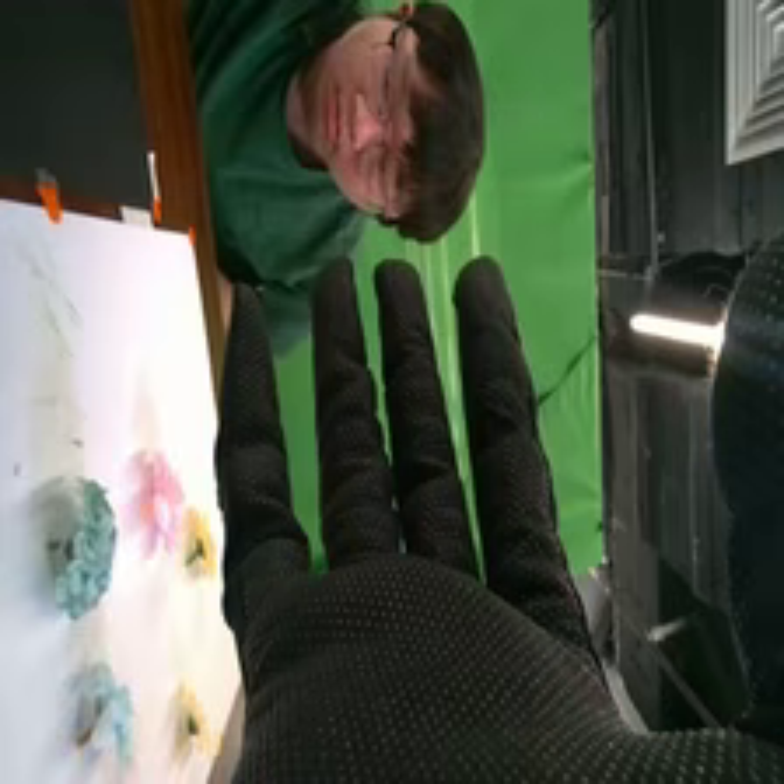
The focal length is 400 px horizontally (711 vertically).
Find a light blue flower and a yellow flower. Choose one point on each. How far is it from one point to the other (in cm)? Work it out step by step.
Light blue flower: pixel (82, 558), depth ≈ 22.2 cm
Yellow flower: pixel (201, 544), depth ≈ 38.0 cm
Offset across the image ≈ 3.2 cm
Depth offset = 38.0 - 22.2 = 15.8 cm
Distance = sqrt(offset across the image^2 + depth offset^2) = sqrt(3.2^2 + 15.8^2) = 16.1 cm
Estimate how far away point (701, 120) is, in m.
2.00
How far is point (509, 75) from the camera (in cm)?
138.4
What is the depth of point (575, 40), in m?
1.38
